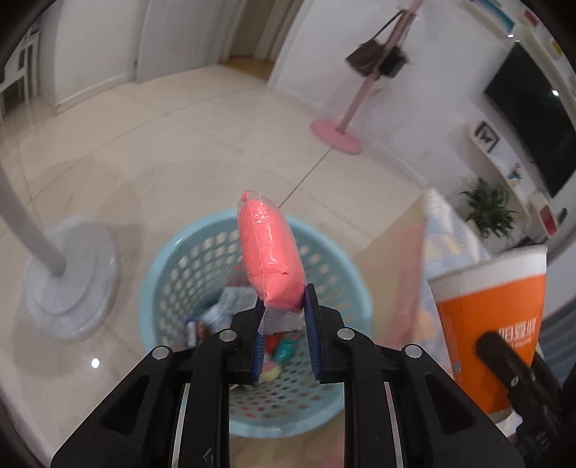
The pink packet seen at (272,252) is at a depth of 98 mm.
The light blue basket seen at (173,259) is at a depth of 225 mm.
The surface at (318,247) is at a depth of 309 mm.
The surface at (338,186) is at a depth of 1003 mm.
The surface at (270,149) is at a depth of 987 mm.
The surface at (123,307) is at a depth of 418 mm.
